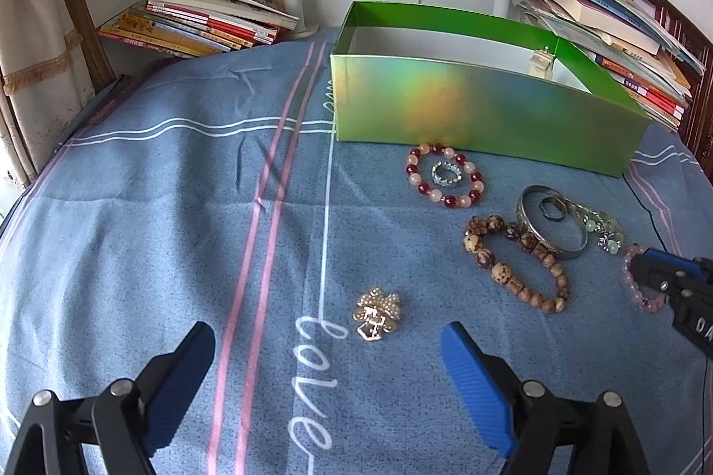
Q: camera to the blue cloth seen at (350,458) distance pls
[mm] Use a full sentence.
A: The camera is separated from the blue cloth seen at (350,458) by 109 millimeters.
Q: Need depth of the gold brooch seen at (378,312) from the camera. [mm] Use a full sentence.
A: From where the picture was taken, the gold brooch seen at (378,312) is about 143 millimeters away.
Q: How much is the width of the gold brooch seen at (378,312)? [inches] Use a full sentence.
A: From the image, the width of the gold brooch seen at (378,312) is estimated at 0.8 inches.
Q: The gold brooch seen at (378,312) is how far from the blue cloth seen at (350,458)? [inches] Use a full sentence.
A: The Euclidean distance from the blue cloth seen at (350,458) to the gold brooch seen at (378,312) measures 2.8 inches.
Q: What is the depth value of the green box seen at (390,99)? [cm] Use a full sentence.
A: Along the camera's viewing axis, the green box seen at (390,99) is 19.4 centimeters out.
